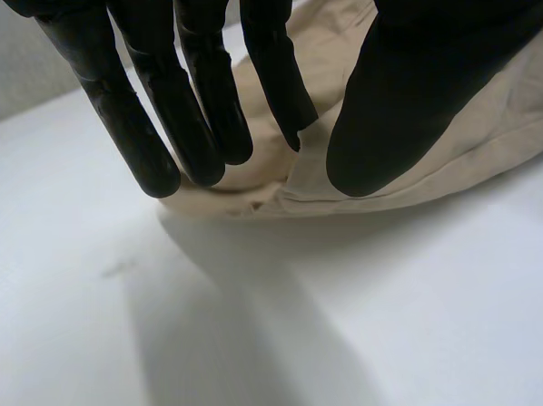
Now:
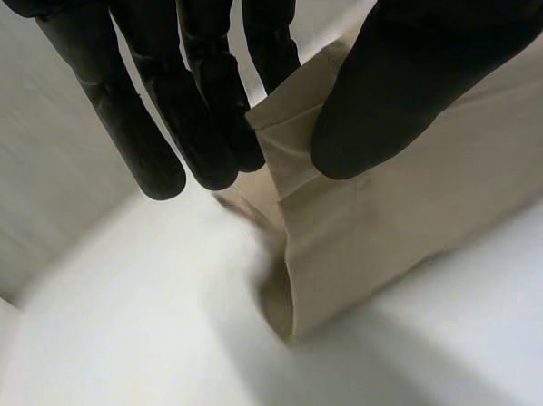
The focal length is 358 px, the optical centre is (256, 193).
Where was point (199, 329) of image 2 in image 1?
[119, 198]
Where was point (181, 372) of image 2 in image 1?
[95, 223]
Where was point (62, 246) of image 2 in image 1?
[5, 109]
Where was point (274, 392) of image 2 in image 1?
[162, 246]
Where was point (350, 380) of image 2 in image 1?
[217, 246]
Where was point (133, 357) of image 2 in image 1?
[57, 208]
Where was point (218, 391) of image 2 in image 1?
[120, 239]
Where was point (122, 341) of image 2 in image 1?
[49, 196]
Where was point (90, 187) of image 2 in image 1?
[48, 61]
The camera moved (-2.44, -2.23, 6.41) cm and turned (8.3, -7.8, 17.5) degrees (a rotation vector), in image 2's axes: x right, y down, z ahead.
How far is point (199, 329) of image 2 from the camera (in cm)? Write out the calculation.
Match in image 1: (119, 198)
Lens distortion: small
Corrected for the turn = (119, 198) rotated by (-8.3, 7.8, -17.5) degrees = (185, 281)
Shift in y = 281 - 329 = -48 px
Pixels from centre = 281 - 193 = 88 px
Depth = (focal length · move down - pixels from centre · move ahead) / shift = (358 · (-2.23) - 88 · 6.41) / (-48) = (-798.34 - 564.08) / (-48) = -1362.42 / (-48) = 28.4 cm
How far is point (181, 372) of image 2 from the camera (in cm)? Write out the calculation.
Match in image 1: (95, 223)
Lens distortion: small
Corrected for the turn = (95, 223) rotated by (-8.3, 7.8, -17.5) degrees = (170, 312)
Shift in y = 312 - 372 = -60 px
Pixels from centre = 312 - 193 = 119 px
Depth = (focal length · move down - pixels from centre · move ahead) / shift = (358 · (-2.23) - 119 · 6.41) / (-60) = (-798.34 - 762.79) / (-60) = -1561.13 / (-60) = 26.0 cm
